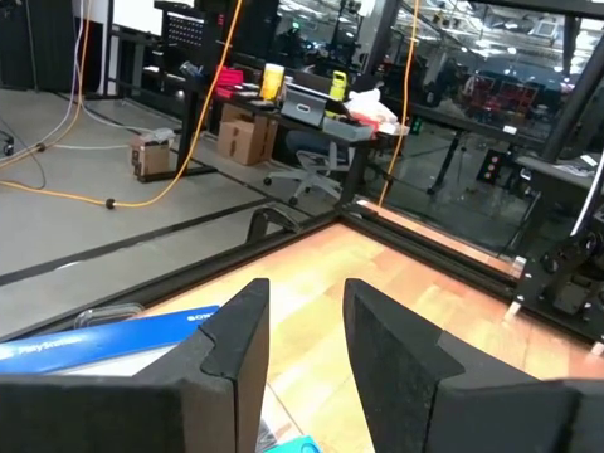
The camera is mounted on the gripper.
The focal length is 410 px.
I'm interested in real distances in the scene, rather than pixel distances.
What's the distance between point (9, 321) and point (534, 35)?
3.89 m

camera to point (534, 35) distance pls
3.29 m

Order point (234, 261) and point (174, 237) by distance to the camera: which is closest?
Point (234, 261)

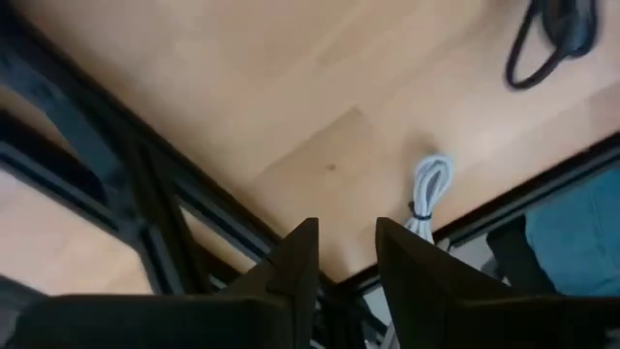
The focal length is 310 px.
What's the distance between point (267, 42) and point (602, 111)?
0.24 m

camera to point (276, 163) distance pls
0.23 m

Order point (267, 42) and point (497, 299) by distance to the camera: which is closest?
Point (497, 299)

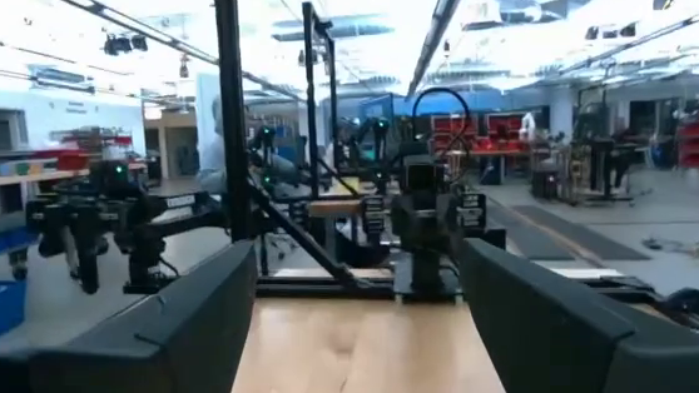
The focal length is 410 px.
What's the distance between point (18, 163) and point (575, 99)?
6.46 m

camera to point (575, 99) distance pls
5.74 m

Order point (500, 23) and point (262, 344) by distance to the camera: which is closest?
Point (262, 344)

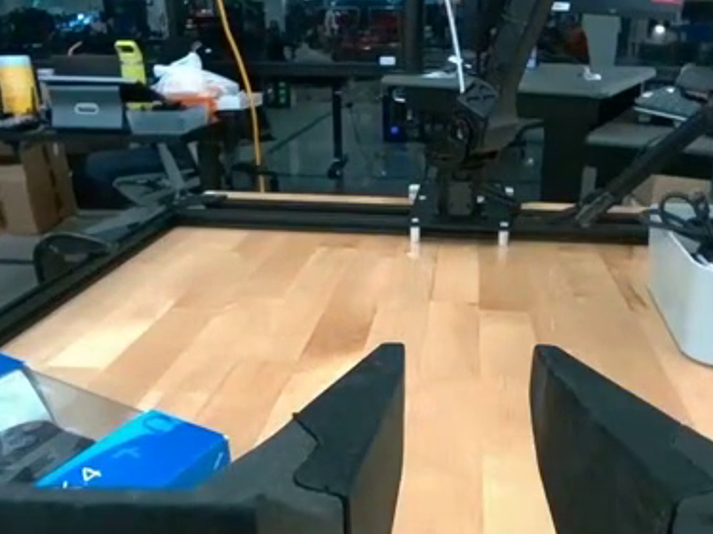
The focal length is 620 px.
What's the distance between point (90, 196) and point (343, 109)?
1.53 m

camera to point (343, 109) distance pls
3.65 m

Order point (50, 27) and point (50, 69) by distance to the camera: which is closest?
Point (50, 69)

